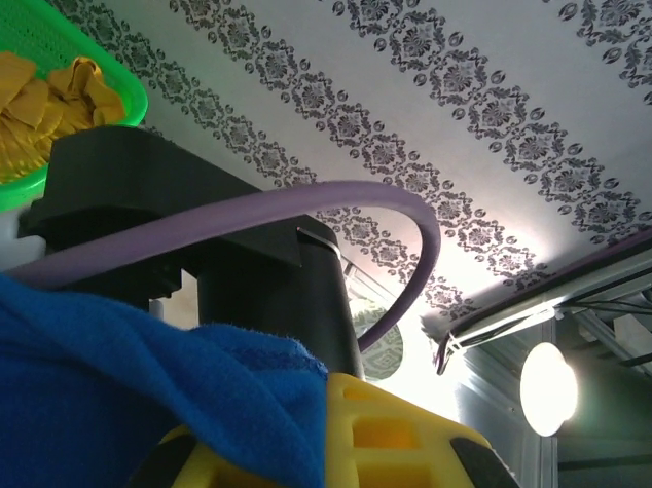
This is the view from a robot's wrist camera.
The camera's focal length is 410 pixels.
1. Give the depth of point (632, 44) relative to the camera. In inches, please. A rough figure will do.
15 in
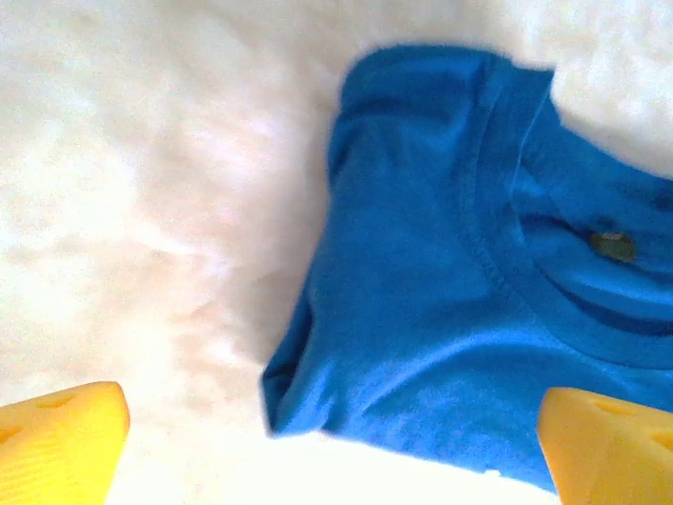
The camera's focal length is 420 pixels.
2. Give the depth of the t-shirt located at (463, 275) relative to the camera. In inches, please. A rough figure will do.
6 in
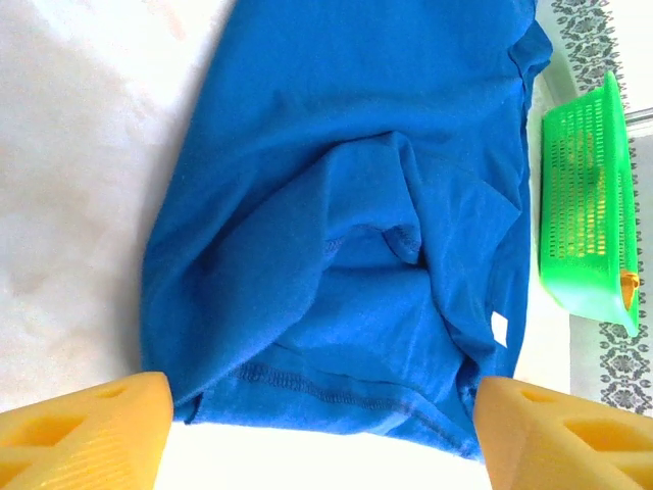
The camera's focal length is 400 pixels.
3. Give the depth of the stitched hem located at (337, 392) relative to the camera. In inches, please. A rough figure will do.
9 in
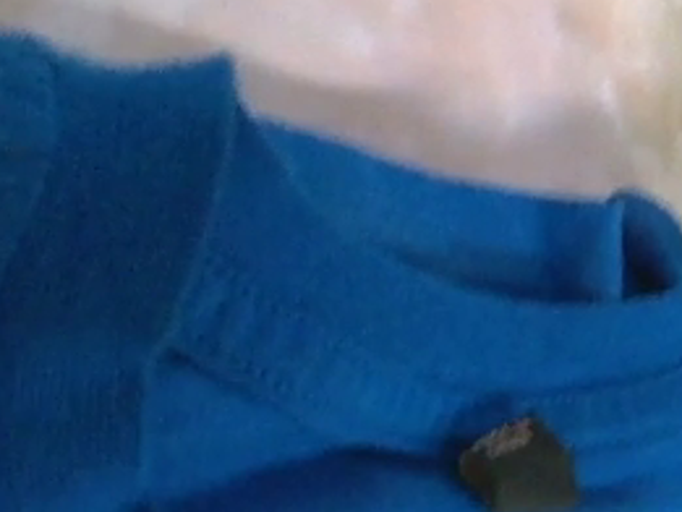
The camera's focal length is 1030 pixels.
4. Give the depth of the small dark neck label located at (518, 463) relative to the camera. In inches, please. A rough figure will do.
6 in
